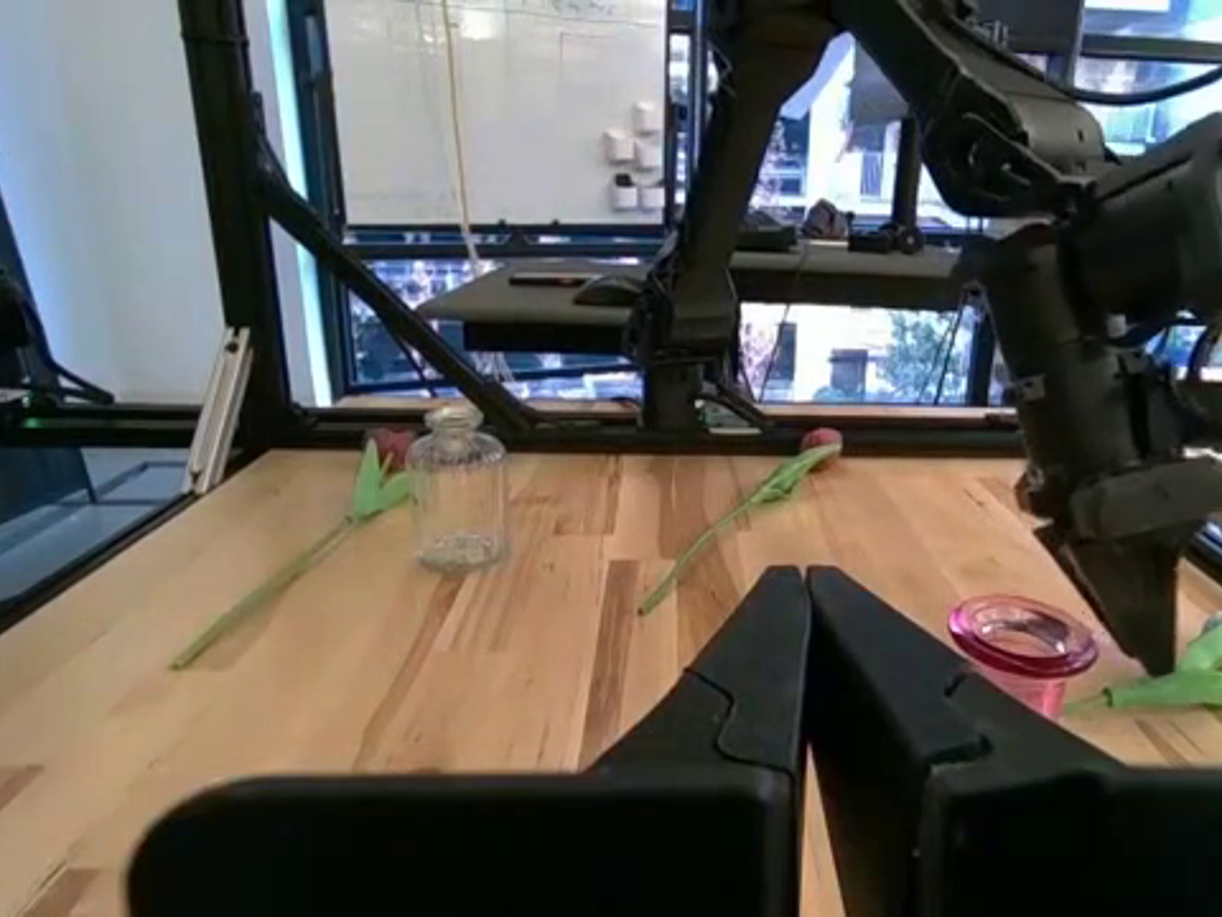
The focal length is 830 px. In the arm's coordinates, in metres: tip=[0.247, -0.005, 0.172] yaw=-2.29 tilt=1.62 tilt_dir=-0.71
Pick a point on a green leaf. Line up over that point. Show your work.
Green leaf: at (1218, 645)
Spot straight below the gripper: below the image
Error right in the image ≈ 0.246 m
Error up in the image ≈ 0.276 m
Image right, in the arm's axes = (cos(yaw), sin(yaw)) = (cos(-2.29), sin(-2.29)) = (-0.659, -0.752)
Image up, in the arm's axes = (-sin(yaw), cos(yaw)) = (0.752, -0.659)
Move = error right × image right + error up × image up = 0.246 × (-0.659, -0.752) + 0.276 × (0.752, -0.659) = (0.045, -0.367) m
Target = tip + move = (0.247, -0.005) + (0.045, -0.367) = (0.292, -0.372) m
Distance to move = √(0.045² + (-0.367)²) = 0.370 m
Lined up already (within 0.02 m)? 0.370 ≥ 0.02, so no
